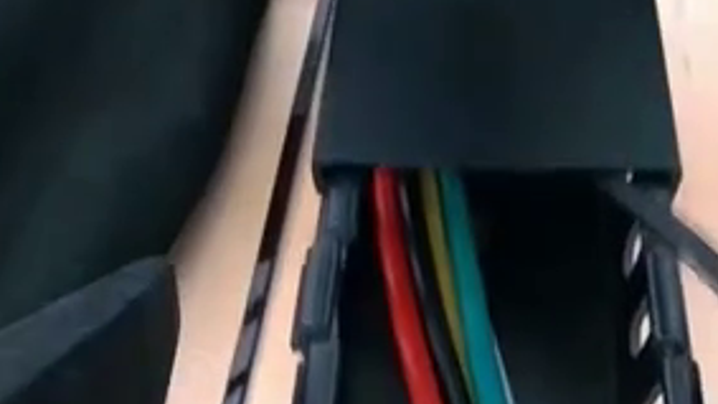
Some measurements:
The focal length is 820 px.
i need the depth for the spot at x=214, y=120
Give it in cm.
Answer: 17.1 cm
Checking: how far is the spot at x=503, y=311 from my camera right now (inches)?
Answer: 5.8 in
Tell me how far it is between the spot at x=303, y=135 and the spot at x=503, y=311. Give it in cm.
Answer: 6.0 cm
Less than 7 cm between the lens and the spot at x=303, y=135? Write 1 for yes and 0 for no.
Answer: 0
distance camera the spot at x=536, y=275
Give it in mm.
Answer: 149 mm
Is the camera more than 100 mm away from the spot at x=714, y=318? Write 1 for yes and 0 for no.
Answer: 1
